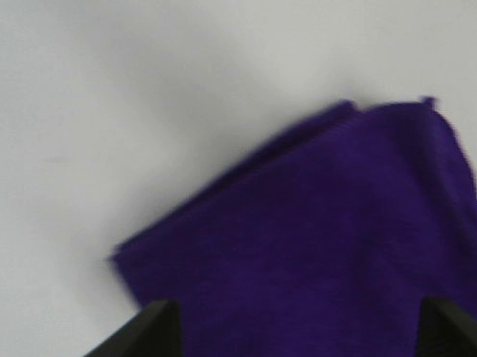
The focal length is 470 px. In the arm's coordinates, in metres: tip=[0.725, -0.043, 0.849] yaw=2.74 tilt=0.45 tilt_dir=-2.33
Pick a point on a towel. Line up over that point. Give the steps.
Towel: pixel (318, 287)
Spot straight below the gripper: (254, 283)
Offset right in the image ≈ 0.033 m
Offset up in the image ≈ -0.002 m
Image right, in the arm's axes = (cos(yaw), sin(yaw)) = (cos(2.74), sin(2.74)) = (-0.920, 0.391)
Image up, in the arm's axes = (-sin(yaw), cos(yaw)) = (-0.391, -0.920)
Move = offset right · image right + offset up · image up = 0.033 · (-0.920, 0.391) + (-0.002) · (-0.391, -0.920) = (-0.030, 0.015) m
Goal = tip + move = (0.725, -0.043) + (-0.030, 0.015) = (0.695, -0.028) m
Distance to move = √((-0.030)² + 0.015²) = 0.034 m
Lined up before the move (within 0.02 m)? 0.034 ≥ 0.02, so no
